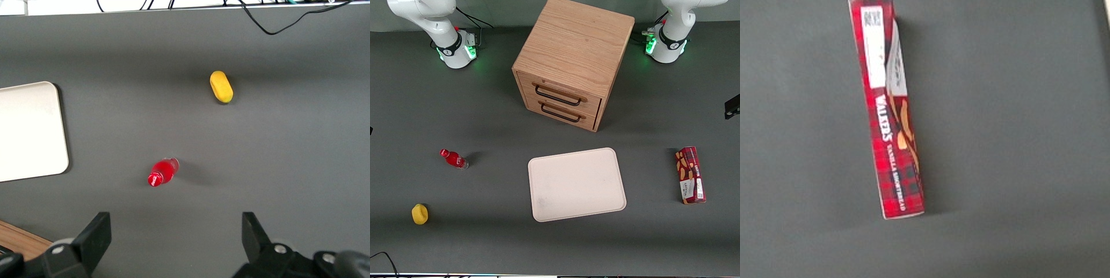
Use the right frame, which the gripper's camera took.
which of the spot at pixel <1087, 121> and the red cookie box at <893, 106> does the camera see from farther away spot at pixel <1087, 121>
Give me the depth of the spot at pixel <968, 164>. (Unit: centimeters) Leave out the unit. 54.4
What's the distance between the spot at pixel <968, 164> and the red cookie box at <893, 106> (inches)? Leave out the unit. 5.7
